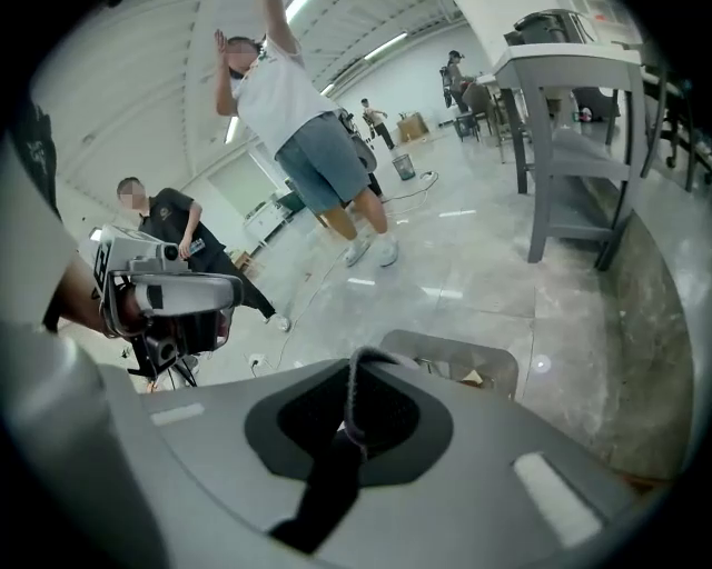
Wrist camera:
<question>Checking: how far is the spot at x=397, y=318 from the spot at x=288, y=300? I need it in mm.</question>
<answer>1105</answer>
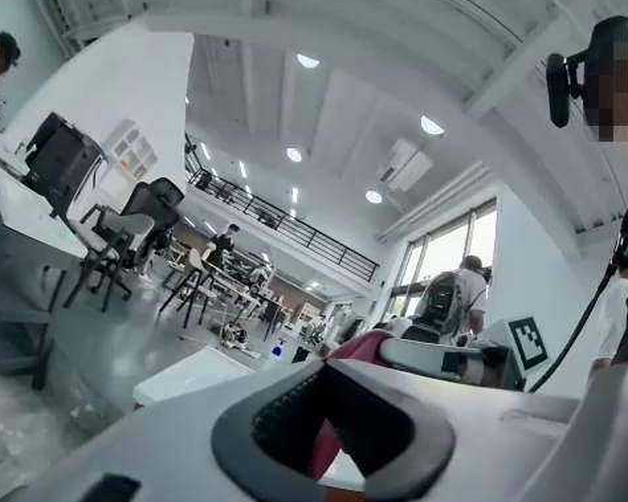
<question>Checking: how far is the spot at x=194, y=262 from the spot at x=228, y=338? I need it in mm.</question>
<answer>990</answer>
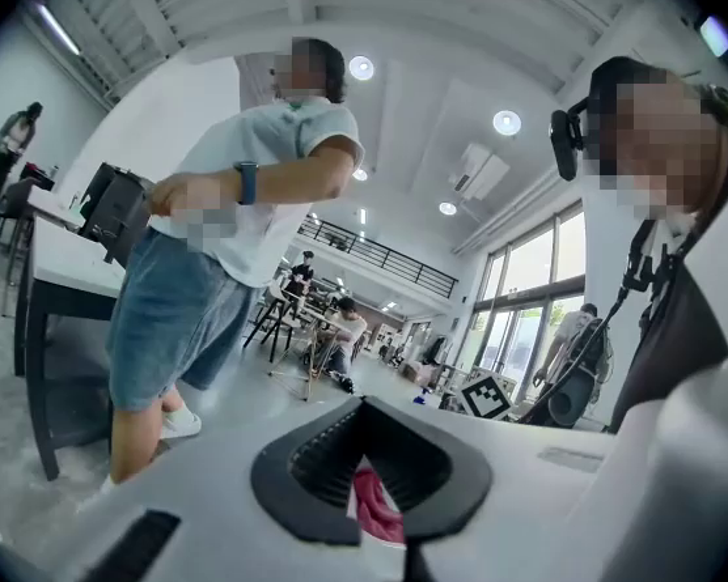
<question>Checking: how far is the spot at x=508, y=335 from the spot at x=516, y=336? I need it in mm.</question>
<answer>177</answer>
